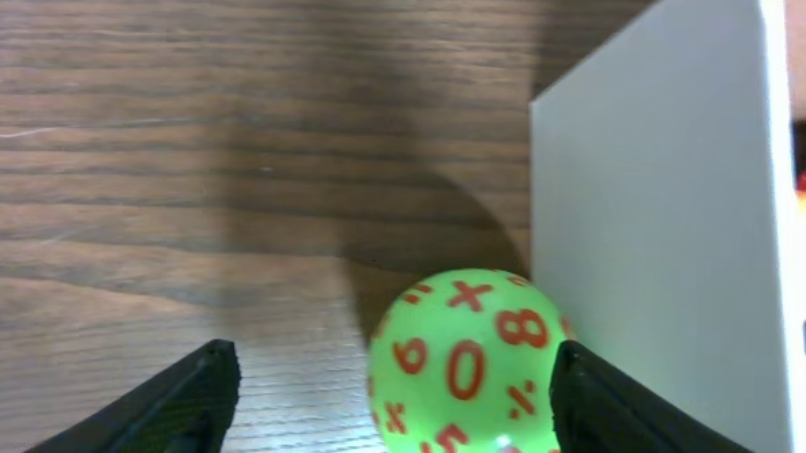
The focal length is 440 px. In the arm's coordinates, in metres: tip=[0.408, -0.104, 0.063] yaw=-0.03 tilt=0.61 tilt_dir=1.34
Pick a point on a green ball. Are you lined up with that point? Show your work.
Green ball: pixel (473, 331)
Where the gripper would land, going straight down: (366, 340)
Gap right in the picture ≈ 0.025 m
Gap up in the picture ≈ 0.005 m
Picture right, in the arm's axes = (cos(yaw), sin(yaw)) = (cos(-0.03), sin(-0.03)) = (1.000, -0.030)
Picture up, in the arm's axes = (-sin(yaw), cos(yaw)) = (0.030, 1.000)
Move = gap right × picture right + gap up × picture up = 0.025 × (1.000, -0.030) + 0.005 × (0.030, 1.000) = (0.025, 0.004) m
Goal = tip + move = (0.408, -0.104) + (0.025, 0.004) = (0.433, -0.100) m
Distance to move = √(0.025² + 0.004²) = 0.025 m
Lined up (within 0.02 m)? 0.025 ≥ 0.02, so no
